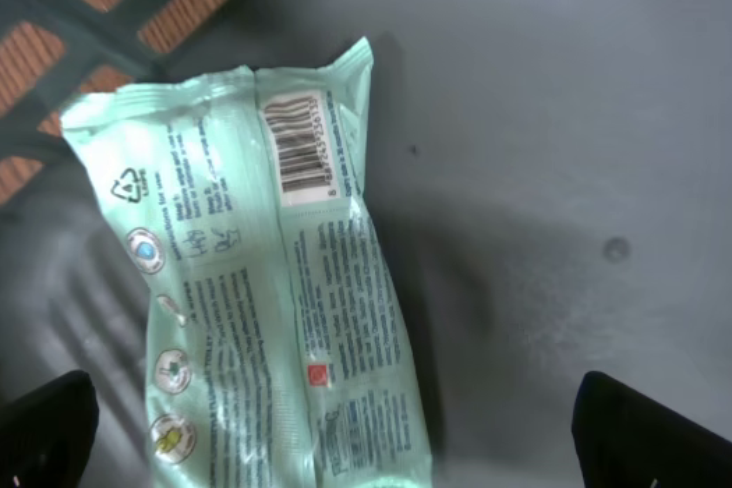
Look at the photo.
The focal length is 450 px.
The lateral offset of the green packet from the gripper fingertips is 26 mm left.
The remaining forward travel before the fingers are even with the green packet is 42 mm.
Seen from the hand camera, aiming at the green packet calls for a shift up.
